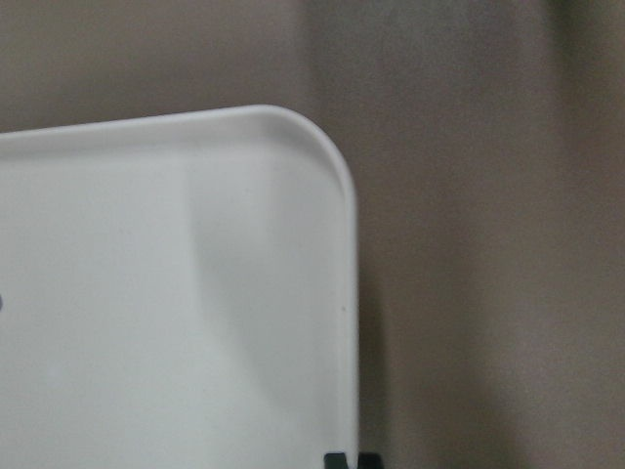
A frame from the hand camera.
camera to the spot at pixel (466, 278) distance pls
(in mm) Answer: It's roughly 248 mm from the lens.
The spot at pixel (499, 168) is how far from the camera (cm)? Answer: Its depth is about 23.8 cm.
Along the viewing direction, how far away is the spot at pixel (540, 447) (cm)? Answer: The camera is 24.9 cm from the spot at pixel (540, 447).
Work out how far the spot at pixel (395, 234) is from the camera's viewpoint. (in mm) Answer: About 255 mm from the camera.
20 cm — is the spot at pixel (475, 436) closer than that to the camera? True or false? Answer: false
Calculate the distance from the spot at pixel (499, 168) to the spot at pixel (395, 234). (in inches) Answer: My estimate is 2.5 in.
